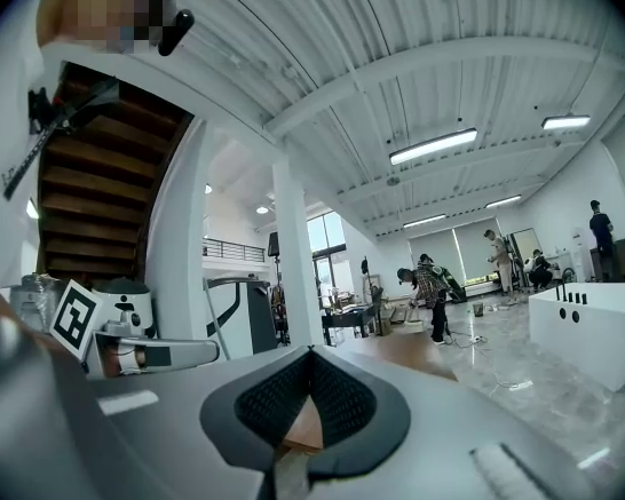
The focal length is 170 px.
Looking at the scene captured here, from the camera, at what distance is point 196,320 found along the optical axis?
32.73 inches

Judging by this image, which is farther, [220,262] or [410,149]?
[220,262]

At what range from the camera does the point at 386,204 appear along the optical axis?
3850 mm

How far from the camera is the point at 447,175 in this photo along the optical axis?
2740 millimetres

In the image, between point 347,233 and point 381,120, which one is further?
point 347,233

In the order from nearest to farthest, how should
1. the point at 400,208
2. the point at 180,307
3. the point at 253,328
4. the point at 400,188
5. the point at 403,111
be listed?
the point at 180,307 < the point at 253,328 < the point at 403,111 < the point at 400,188 < the point at 400,208

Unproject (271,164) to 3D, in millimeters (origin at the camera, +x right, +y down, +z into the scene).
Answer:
(-473, -1012, 1899)

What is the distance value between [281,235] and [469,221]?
203.08 inches

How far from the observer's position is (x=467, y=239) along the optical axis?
394.2 centimetres

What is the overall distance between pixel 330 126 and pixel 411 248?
4386 mm

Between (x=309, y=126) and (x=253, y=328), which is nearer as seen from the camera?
(x=253, y=328)

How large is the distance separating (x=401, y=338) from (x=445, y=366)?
1.654 ft

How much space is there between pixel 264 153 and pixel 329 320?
6.554 ft

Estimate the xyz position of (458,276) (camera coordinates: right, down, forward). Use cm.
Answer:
(418.2, 70.0, 405.2)

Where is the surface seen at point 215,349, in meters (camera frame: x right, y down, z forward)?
(-0.105, 0.107, 0.155)

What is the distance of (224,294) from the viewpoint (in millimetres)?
1320

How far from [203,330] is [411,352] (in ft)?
3.824

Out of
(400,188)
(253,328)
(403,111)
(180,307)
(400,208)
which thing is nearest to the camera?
(180,307)

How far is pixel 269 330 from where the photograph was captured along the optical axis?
1.523 m

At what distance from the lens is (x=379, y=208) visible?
13.351ft

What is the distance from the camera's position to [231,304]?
1.325m

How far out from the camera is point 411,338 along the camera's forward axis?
0.945 metres

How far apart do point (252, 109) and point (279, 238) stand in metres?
1.330
